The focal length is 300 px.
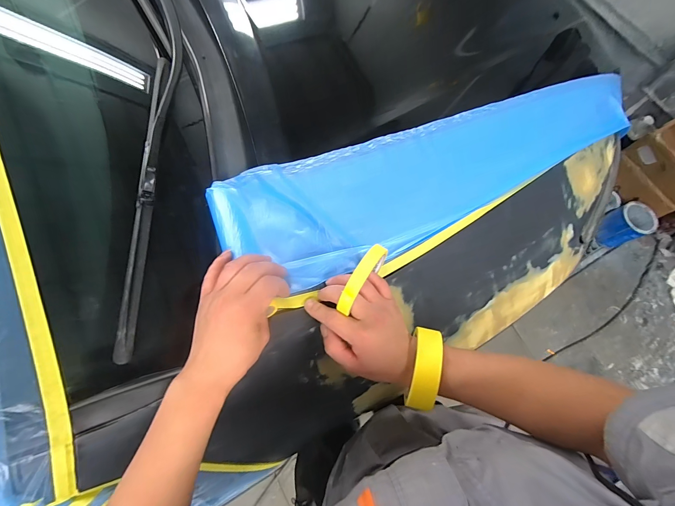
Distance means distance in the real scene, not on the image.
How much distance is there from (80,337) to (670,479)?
0.545 m

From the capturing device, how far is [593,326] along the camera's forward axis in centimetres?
135.2

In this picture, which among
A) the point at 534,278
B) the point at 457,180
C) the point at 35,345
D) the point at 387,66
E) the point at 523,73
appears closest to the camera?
the point at 35,345

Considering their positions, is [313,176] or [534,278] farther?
[534,278]

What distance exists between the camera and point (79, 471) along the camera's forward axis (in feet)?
0.951

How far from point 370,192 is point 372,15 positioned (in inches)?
91.25

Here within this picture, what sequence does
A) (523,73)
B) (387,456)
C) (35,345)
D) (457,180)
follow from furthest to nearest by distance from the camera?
(523,73), (457,180), (387,456), (35,345)

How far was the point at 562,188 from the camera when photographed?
1.880 feet

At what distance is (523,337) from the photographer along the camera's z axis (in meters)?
1.353

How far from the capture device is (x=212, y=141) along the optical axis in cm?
49.0

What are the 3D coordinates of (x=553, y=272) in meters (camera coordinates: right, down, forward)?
(0.419, 0.039, 0.582)

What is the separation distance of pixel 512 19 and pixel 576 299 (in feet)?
3.993

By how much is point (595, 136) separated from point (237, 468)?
2.959ft

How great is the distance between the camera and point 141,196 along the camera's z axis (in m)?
0.377

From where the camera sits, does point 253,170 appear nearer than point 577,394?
No

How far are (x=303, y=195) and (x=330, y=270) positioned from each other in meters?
0.113

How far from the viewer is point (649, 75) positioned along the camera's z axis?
4.016 feet

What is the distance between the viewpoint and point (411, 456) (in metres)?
0.313

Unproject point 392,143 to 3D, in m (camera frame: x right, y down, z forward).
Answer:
(0.088, -0.177, 0.484)

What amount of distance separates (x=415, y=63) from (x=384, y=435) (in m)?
2.331

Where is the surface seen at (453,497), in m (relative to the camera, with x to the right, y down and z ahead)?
(0.098, 0.207, 0.254)

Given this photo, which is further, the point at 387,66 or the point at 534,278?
the point at 387,66

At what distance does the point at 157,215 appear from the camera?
1.316ft
